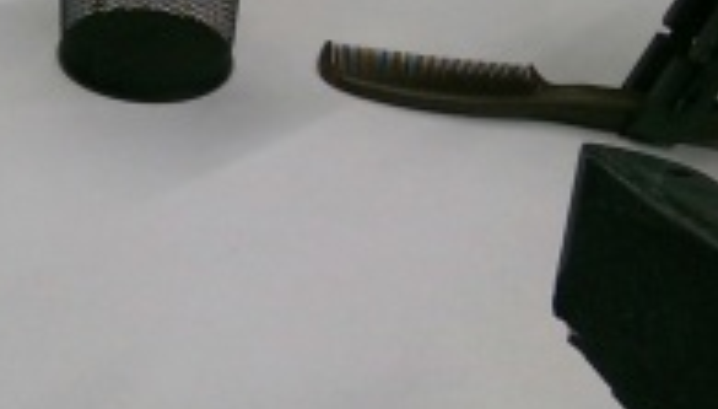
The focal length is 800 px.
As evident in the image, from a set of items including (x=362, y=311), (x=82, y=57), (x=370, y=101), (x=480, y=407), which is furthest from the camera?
(x=370, y=101)

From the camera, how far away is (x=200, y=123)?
336 millimetres

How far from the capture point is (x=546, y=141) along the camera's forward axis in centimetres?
38.6

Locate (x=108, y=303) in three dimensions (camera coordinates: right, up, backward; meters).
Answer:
(-0.079, -0.031, -0.242)

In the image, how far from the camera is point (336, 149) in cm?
34.3

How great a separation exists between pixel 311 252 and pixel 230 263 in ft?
0.100

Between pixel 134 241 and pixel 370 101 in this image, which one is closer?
pixel 134 241

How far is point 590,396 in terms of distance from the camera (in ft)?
0.860

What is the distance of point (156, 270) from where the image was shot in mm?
260

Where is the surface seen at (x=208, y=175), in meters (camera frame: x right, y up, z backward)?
(-0.059, 0.012, -0.308)

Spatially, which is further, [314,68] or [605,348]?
[314,68]

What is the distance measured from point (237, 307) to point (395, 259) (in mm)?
65

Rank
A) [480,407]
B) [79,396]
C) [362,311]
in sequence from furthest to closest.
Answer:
1. [362,311]
2. [480,407]
3. [79,396]

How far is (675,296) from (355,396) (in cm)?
15.7

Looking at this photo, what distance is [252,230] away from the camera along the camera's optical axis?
287mm

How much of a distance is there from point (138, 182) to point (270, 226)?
0.176ft

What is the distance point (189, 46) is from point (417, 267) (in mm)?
135

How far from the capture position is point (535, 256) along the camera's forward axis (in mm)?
313

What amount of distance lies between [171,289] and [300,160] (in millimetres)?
96

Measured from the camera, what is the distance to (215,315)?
250mm

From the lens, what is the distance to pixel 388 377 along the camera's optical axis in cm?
24.8

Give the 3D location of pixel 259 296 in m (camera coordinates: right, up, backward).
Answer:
(-0.033, -0.030, -0.262)

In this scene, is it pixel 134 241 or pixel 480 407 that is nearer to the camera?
pixel 480 407
